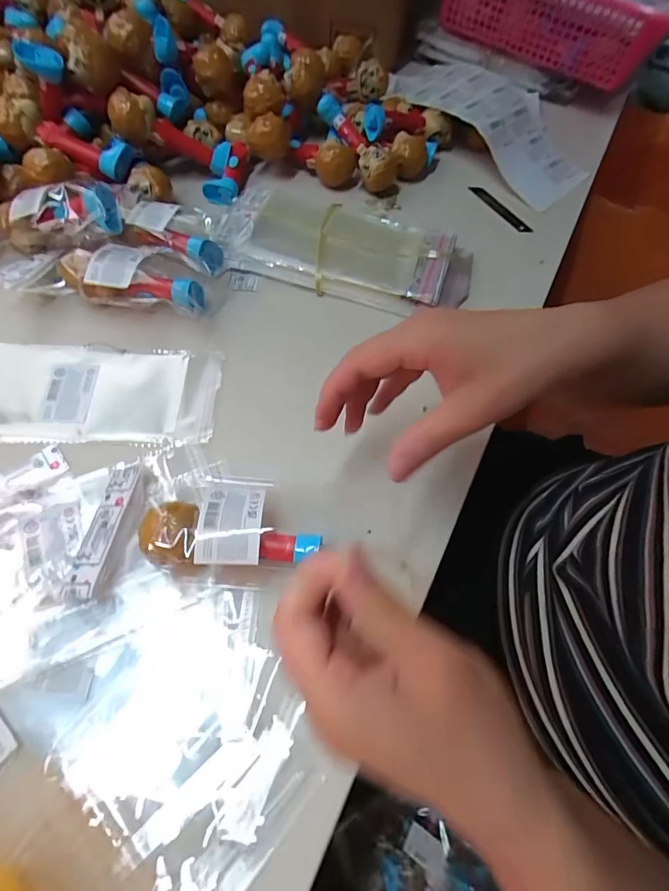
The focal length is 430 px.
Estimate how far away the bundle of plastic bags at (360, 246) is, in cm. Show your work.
Endpoints: (222, 218), (469, 292)
Real span ≈ 27.6 cm
Span in the image = sqrt((469 - 222)^2 + (292 - 218)^2) = 258 px
Depth = focal length * real span / span in the image = 430 * 27.6 / 258 = 46.0 cm
